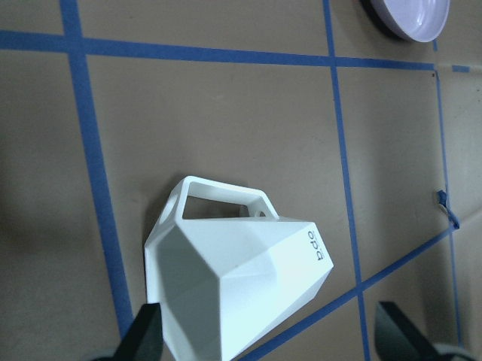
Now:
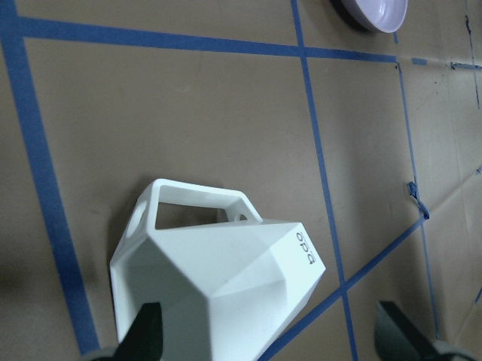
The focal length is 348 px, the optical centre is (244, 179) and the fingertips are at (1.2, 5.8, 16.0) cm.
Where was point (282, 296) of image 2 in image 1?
[287, 284]
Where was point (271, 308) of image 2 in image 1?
[276, 293]
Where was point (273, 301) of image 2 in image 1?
[278, 288]
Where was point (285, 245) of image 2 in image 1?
[295, 241]
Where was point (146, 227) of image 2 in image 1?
[175, 216]
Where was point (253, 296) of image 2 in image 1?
[260, 281]
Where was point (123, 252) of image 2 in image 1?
[155, 236]
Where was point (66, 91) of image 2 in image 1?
[117, 99]
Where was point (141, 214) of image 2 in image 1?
[172, 205]
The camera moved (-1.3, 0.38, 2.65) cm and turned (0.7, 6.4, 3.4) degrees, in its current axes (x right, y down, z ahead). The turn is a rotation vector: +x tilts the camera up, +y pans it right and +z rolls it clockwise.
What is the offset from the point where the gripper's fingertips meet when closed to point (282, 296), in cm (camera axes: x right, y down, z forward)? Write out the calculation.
In image 1: (287, 284)
Lens distortion: small
With the camera's turn undone = (287, 284) rotated by (-0.7, -6.4, -3.4) degrees = (254, 286)
Disparity in x = 254 - 282 = -28 px
Pixels from centre = 254 - 244 = 10 px
Depth = (focal length * move right - pixels from centre * move ahead) / disparity = (348 * (-1.3) - 10 * 2.65) / (-28) = (-452.4 - 26.5) / (-28) = -478.9 / (-28) = 17.1 cm
Right of the camera = (x - centre x) * depth / focal length = (282 - 244) * 17.1 / 348 = 1.9 cm
Down from the camera = (y - centre y) * depth / focal length = (296 - 179) * 17.1 / 348 = 5.7 cm
Offset = (right, down, depth) - fingertips = (1.9, 5.7, 17.1) - (1.2, 5.8, 16.0) = (0.7, -0.1, 1.1) cm
Between the fingers? maybe
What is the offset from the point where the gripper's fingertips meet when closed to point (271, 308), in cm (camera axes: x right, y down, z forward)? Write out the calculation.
In image 1: (276, 293)
Lens distortion: small
With the camera's turn undone = (276, 293) rotated by (-0.7, -6.4, -3.4) degrees = (244, 296)
Disparity in x = 244 - 271 = -27 px
Pixels from centre = 244 - 244 = 0 px
Depth = (focal length * move right - pixels from centre * move ahead) / disparity = (348 * (-1.3) - 0 * 2.65) / (-27) = (-452.4 - 0) / (-27) = -452.4 / (-27) = 16.8 cm
Right of the camera = (x - centre x) * depth / focal length = (271 - 244) * 16.8 / 348 = 1.3 cm
Down from the camera = (y - centre y) * depth / focal length = (308 - 179) * 16.8 / 348 = 6.2 cm
Offset = (right, down, depth) - fingertips = (1.3, 6.2, 16.8) - (1.2, 5.8, 16.0) = (0.1, 0.4, 0.8) cm
Between the fingers? maybe
